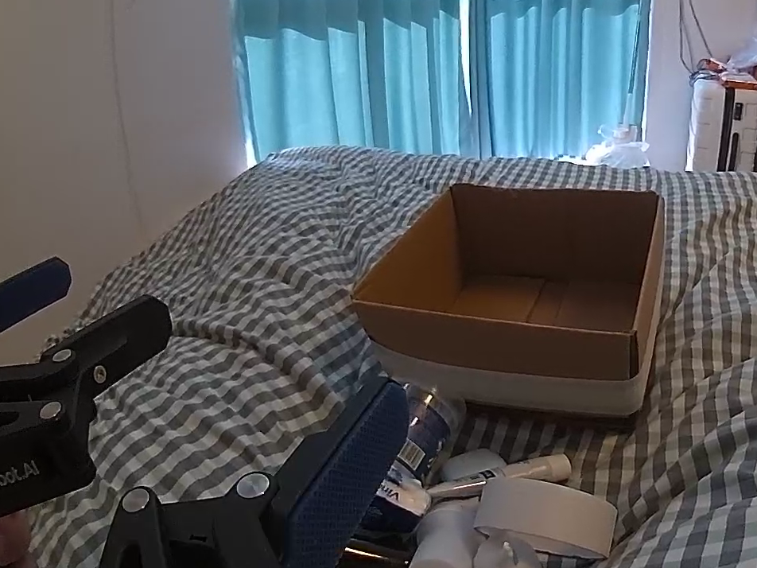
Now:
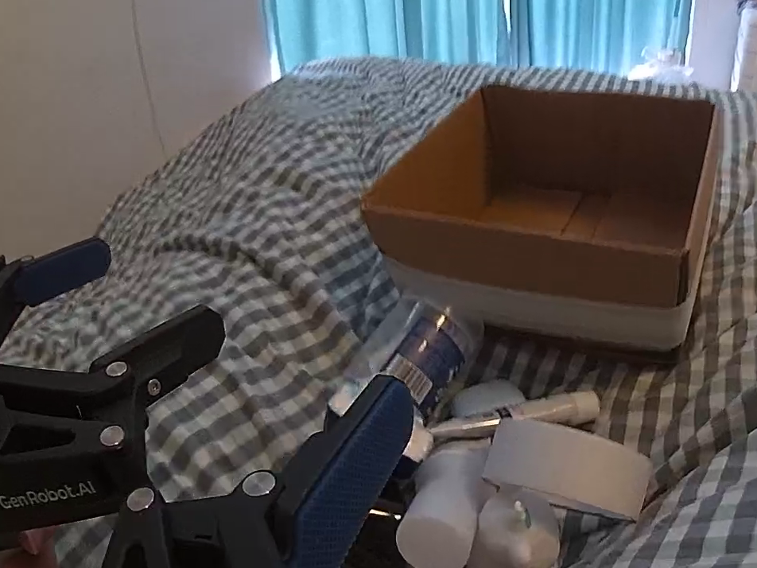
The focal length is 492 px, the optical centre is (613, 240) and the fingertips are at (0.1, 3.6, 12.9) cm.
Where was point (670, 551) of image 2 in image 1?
out of view
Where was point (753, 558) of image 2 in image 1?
out of view
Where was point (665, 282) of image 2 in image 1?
[618, 359]
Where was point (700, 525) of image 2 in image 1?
[660, 553]
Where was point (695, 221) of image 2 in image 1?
[642, 305]
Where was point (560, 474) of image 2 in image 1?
[541, 520]
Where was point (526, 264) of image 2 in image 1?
[499, 348]
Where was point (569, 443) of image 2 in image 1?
[547, 494]
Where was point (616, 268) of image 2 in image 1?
[575, 349]
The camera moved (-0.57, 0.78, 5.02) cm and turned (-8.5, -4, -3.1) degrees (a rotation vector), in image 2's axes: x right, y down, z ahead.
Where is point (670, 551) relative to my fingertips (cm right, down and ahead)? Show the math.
Same point in image 1: out of view, so can't triangulate
Depth by eye ≈ 16.1 cm
Right of the camera ≈ 2.2 cm
Down from the camera ≈ 12.0 cm
From the fingertips = (right, down, depth) - fingertips = (2.2, 12.0, 16.1) - (0.1, 3.6, 12.9) = (2.1, 8.4, 3.2) cm
Is that point where the fingertips would close? no
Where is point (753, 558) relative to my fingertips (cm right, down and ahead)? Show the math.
Same point in image 1: out of view, so can't triangulate
Depth by eye ≈ 13.9 cm
Right of the camera ≈ 4.8 cm
Down from the camera ≈ 11.0 cm
From the fingertips = (right, down, depth) - fingertips = (4.8, 11.0, 13.9) - (0.1, 3.6, 12.9) = (4.7, 7.4, 1.0) cm
Is that point where the fingertips would close? no
